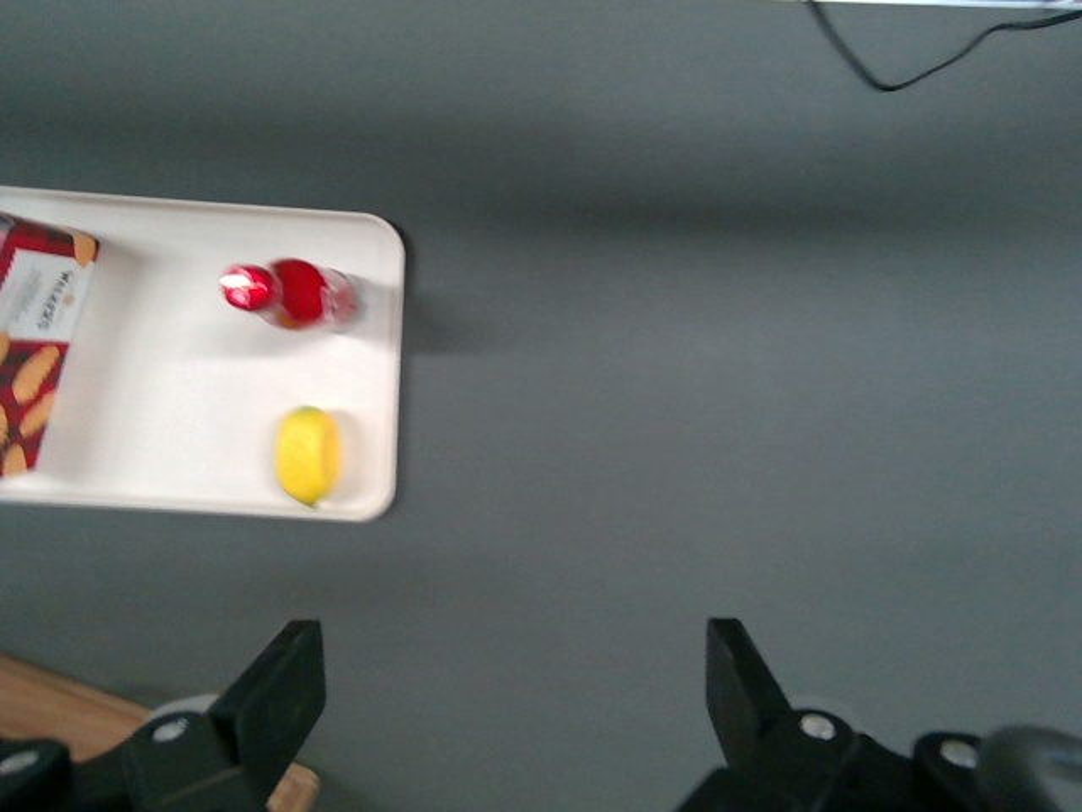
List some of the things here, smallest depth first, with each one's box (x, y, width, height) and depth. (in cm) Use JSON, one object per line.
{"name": "red capped bottle", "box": [220, 259, 140, 71], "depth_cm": 44.8}
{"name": "red almond box", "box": [0, 211, 100, 266], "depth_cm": 51.4}
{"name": "yellow lemon", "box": [276, 406, 64, 100], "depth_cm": 53.5}
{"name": "wooden board", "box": [0, 653, 320, 159], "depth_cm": 55.7}
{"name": "white tray", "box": [0, 186, 404, 335], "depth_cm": 57.6}

